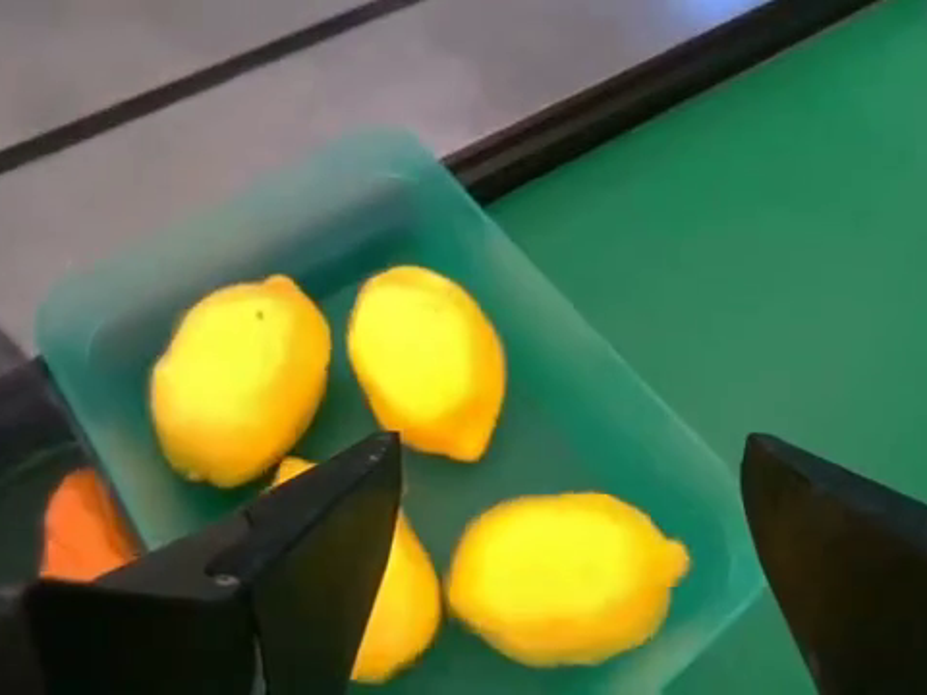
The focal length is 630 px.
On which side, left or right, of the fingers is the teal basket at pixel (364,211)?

Left!

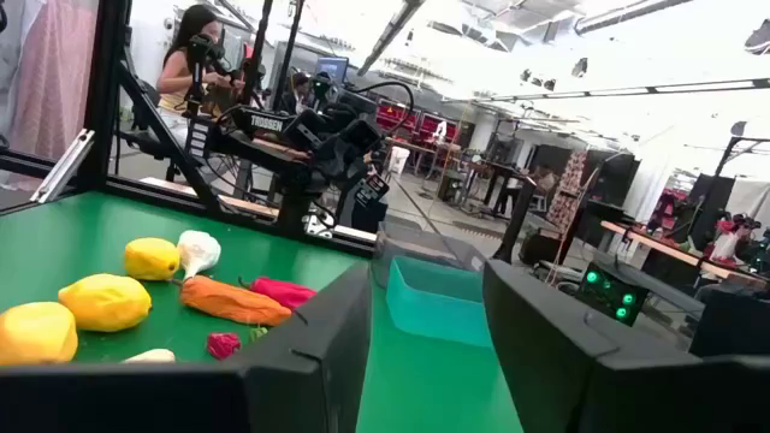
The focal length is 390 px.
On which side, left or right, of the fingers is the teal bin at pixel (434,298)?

Right!

